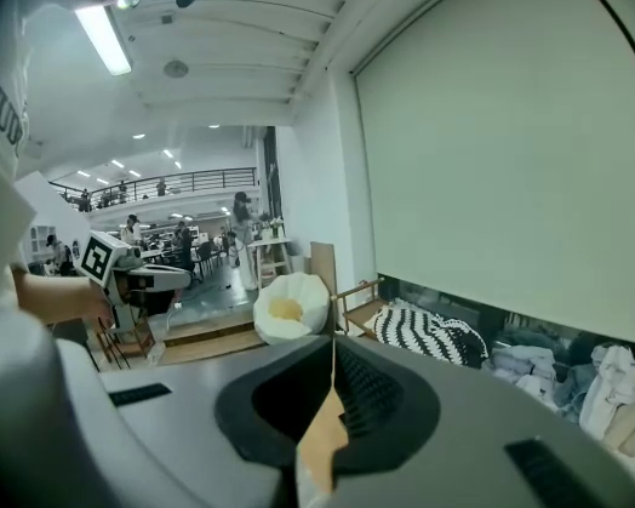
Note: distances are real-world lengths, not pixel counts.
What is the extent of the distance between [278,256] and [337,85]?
2250 millimetres

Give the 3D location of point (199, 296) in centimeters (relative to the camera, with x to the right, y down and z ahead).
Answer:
(-204.9, 73.3, 289.9)

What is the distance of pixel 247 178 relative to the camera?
17.002ft

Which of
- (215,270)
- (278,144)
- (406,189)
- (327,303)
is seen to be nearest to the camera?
(406,189)

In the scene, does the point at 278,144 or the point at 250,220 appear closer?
the point at 250,220

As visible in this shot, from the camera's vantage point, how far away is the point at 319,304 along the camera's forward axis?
6.227 feet

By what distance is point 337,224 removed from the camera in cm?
166.0

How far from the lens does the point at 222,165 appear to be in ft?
15.641

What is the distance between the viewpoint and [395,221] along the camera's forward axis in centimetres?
126.6

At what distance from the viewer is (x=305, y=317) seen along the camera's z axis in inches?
74.28

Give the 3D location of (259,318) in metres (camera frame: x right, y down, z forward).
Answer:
(-0.640, 0.706, 1.948)

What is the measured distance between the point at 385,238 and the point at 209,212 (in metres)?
5.064

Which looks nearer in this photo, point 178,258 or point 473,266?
point 473,266

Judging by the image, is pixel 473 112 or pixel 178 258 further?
pixel 178 258

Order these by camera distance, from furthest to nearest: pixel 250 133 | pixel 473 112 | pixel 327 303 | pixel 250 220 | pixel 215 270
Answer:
pixel 250 133 > pixel 215 270 > pixel 250 220 > pixel 327 303 > pixel 473 112

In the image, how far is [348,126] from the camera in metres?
1.346

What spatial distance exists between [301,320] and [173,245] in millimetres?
3501

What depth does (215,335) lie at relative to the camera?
1.960 metres

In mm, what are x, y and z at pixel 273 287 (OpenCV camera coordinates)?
(-559, 426, 2282)

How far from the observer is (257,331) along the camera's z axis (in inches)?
74.89

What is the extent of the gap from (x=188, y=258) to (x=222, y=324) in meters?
2.357

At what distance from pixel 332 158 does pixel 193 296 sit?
3127 mm

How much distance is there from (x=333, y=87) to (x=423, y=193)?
1231mm
